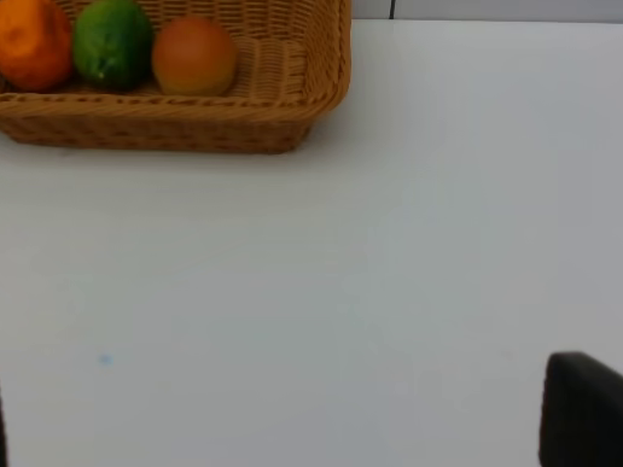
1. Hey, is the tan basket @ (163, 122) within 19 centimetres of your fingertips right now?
no
